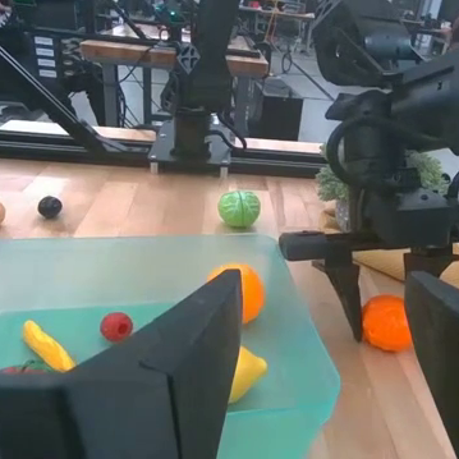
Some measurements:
Q: If someone wants to set a spoon beside the orange round fruit at (385, 325) on the same side as the gripper, which side, right or left, in the camera's view should they use?
A: left
Q: Scanning sideways across the image, starting from which edge, left or right, would the orange round fruit at (385, 325) turn up sooner?
A: right
